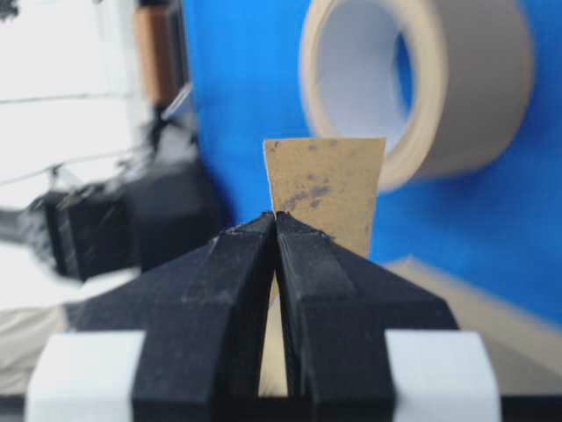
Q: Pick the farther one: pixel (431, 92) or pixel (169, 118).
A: pixel (169, 118)
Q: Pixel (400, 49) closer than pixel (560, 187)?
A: no
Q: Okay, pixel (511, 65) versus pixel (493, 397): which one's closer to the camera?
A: pixel (493, 397)
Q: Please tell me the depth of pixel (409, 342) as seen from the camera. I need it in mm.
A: 67 millimeters
